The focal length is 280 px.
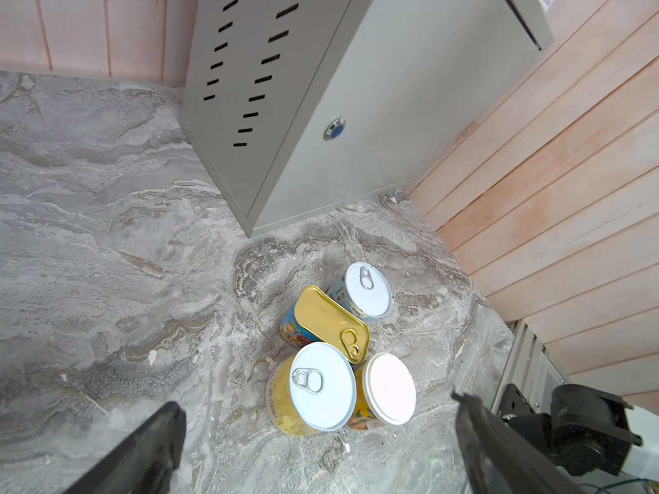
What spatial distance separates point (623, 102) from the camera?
0.511 m

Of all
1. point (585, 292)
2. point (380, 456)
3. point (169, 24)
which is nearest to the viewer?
point (380, 456)

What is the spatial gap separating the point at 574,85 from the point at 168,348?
0.769 m

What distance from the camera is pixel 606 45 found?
19.97 inches

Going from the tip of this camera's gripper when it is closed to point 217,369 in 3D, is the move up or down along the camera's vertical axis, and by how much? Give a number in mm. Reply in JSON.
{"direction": "down", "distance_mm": 65}

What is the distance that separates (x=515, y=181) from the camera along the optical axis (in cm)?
63.2

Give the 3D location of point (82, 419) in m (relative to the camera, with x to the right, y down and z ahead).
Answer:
(-0.196, 0.128, 0.207)

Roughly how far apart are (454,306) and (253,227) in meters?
0.426

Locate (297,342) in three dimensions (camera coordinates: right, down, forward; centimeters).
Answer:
(-3.8, 10.6, 32.4)

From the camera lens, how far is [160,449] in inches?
3.02

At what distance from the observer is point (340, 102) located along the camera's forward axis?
10.52 inches

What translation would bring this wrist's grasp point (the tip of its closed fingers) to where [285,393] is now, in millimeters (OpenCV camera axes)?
(-36, 74, 160)

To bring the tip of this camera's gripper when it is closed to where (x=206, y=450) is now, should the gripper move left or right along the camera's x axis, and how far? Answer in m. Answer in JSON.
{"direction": "left", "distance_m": 0.106}

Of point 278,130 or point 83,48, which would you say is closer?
point 278,130

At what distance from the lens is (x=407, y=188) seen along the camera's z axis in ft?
2.506

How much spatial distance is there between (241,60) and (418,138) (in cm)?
32.0

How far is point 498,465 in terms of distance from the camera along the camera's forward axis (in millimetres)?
72

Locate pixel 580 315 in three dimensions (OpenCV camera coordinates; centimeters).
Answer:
(54.3, 14.0, 62.1)

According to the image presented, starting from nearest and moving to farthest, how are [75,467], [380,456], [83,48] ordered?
[75,467]
[380,456]
[83,48]

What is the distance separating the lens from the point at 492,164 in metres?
0.652

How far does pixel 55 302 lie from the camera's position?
23.6 cm

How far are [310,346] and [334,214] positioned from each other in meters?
0.277

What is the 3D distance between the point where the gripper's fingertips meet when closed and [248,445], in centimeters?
22.0

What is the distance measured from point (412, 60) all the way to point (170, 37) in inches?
15.62

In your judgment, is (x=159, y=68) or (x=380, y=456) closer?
(x=380, y=456)

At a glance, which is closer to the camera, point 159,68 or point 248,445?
point 248,445

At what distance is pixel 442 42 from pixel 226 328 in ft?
1.191
